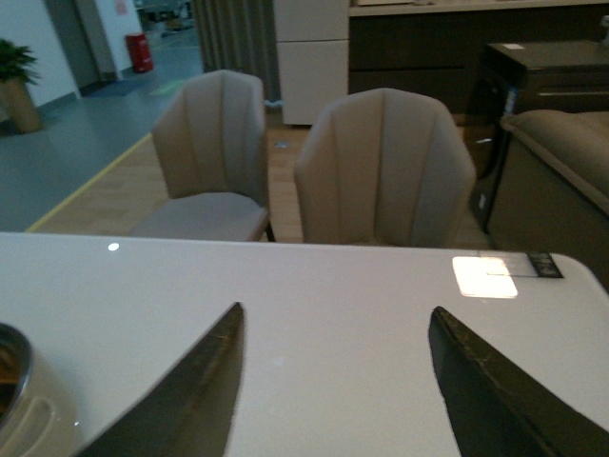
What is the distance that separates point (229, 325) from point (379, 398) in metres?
0.479

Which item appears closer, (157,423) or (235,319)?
(157,423)

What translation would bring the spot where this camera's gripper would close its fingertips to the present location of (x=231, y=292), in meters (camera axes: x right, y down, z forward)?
(-0.143, 0.088, 0.602)

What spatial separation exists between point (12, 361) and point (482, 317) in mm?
680

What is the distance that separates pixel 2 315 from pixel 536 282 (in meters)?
0.960

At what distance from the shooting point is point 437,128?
97.8 cm

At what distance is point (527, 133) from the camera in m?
1.566

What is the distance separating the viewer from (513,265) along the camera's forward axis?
2.394 ft

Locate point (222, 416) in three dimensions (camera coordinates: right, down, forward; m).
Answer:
(-0.018, 0.040, 0.082)

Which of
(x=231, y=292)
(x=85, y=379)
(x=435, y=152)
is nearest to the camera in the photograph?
(x=85, y=379)

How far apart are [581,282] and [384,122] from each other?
58.7 centimetres

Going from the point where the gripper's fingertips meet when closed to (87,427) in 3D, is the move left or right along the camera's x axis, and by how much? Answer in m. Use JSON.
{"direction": "left", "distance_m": 0.287}

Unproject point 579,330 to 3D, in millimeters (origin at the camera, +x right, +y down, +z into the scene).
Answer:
(437, 156, 596)

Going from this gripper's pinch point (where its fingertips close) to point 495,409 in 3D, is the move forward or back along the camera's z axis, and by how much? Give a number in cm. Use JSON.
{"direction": "back", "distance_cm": 3.0}

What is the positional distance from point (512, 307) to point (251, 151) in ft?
3.321

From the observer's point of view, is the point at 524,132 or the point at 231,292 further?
the point at 524,132

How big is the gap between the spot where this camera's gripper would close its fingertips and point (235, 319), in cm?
2.6

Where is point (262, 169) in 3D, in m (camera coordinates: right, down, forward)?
(-0.160, -0.236, 1.422)

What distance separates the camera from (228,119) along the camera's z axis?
4.518ft

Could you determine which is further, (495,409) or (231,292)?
(231,292)

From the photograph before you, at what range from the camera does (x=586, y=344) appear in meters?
0.576

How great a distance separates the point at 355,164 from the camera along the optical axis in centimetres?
104.4

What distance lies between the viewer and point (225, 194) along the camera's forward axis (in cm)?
163.9

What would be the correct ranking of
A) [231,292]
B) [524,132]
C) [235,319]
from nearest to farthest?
[235,319] → [231,292] → [524,132]

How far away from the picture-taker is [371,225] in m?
1.147

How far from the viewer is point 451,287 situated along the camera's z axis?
0.687m
